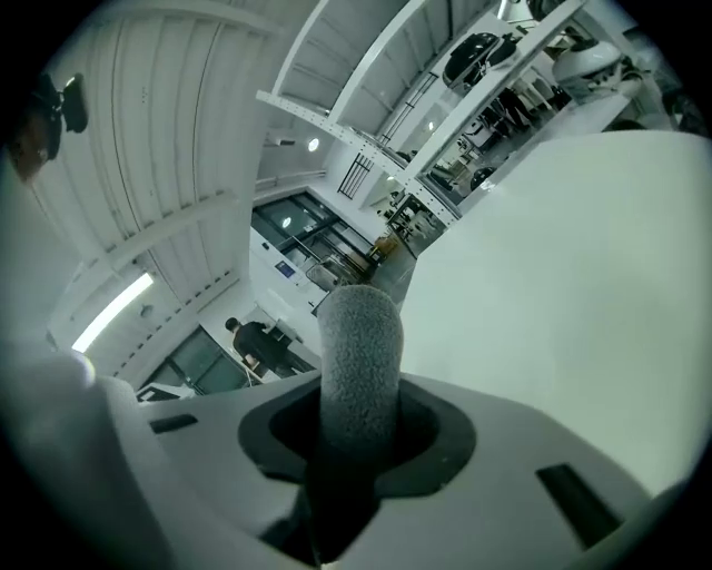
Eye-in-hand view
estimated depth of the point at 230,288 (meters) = 2.92
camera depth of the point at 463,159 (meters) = 4.24
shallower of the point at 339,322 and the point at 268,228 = point at 339,322
